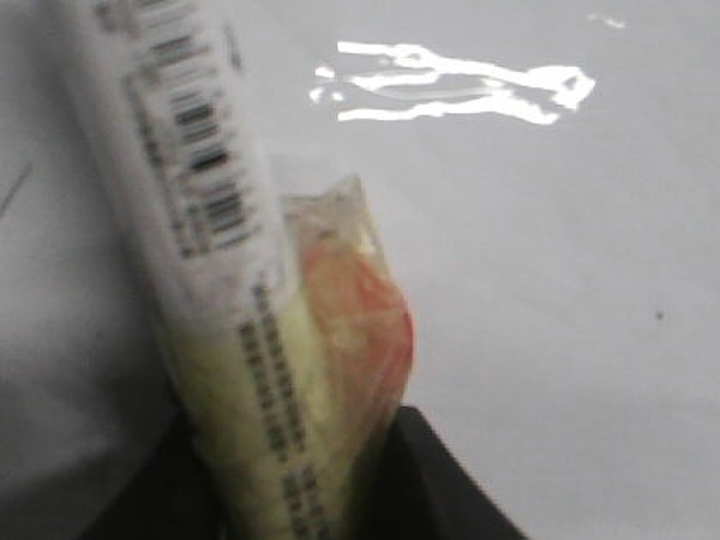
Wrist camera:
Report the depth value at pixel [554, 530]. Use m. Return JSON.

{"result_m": 0.130}

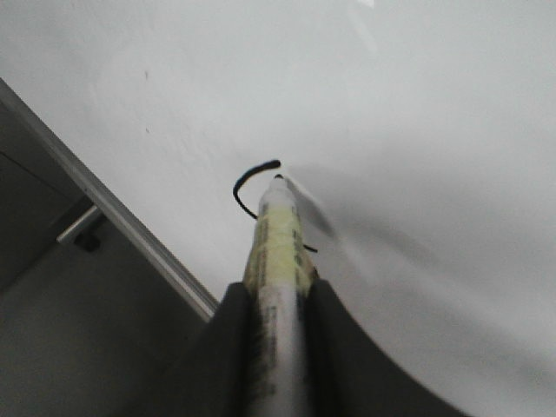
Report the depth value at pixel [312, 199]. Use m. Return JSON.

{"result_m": 0.189}

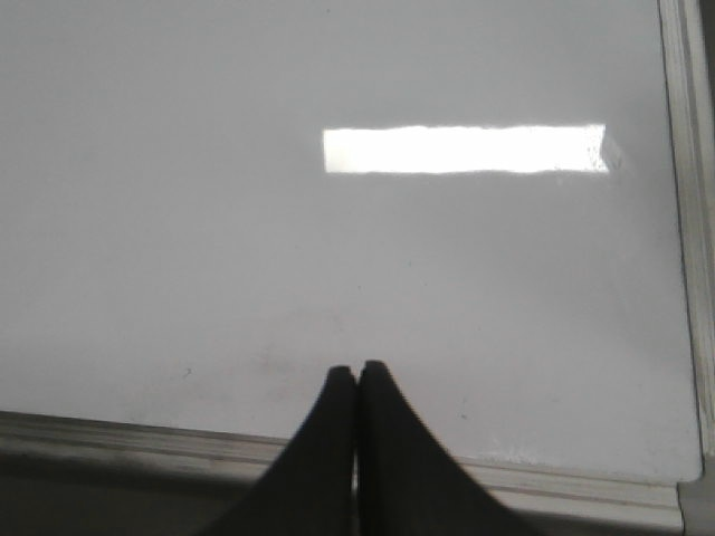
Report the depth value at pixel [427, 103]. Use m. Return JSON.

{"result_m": 0.283}

